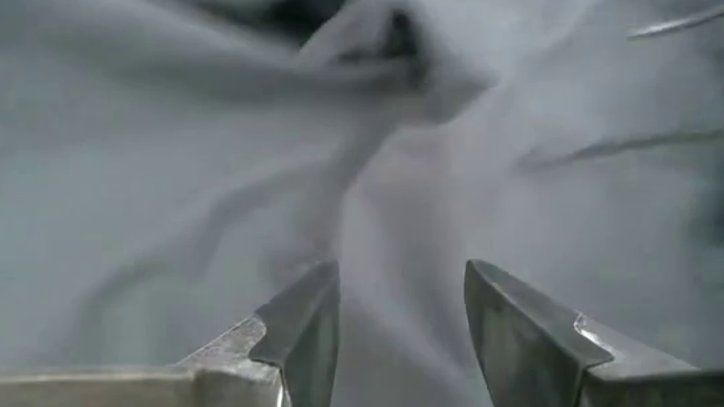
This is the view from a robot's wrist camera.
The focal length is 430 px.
Does this frame include the cloth?
=> yes
